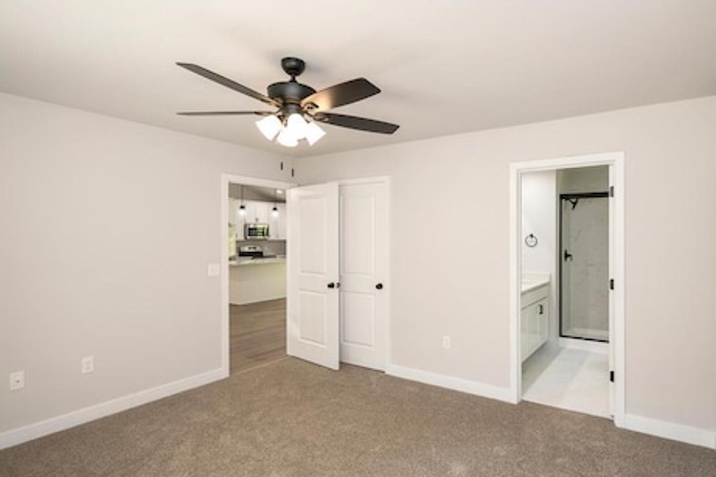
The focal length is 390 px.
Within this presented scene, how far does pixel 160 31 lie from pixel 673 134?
10.9 feet

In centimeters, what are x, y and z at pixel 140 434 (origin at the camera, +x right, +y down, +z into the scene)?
(-160, 149, 316)

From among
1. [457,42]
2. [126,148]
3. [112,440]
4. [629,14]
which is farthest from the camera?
[126,148]

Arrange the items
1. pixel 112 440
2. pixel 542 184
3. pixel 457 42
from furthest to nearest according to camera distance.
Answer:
pixel 542 184 → pixel 112 440 → pixel 457 42

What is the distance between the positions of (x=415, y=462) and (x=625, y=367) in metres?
1.80

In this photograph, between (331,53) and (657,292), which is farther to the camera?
(657,292)

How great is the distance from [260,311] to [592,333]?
232 inches

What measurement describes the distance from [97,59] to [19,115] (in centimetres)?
120

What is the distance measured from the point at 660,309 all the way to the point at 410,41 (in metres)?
2.61

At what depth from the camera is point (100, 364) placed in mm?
3573

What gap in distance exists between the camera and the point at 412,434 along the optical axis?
2.85 meters

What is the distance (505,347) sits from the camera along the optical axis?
134 inches

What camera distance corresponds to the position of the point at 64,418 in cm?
337

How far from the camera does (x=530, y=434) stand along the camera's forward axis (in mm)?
2725

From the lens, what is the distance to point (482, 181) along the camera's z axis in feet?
11.7

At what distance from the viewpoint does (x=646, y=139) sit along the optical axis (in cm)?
269

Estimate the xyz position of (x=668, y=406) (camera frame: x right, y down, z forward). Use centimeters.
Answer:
(234, 126, 255)

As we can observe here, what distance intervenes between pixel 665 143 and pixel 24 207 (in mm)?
4778

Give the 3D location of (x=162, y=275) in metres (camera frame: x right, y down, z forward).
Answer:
(-1.79, 0.36, 3.96)

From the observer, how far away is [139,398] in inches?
147

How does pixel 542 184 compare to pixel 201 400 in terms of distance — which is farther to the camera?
pixel 542 184

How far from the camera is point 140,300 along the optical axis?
3823mm

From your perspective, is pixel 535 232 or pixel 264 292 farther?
pixel 264 292
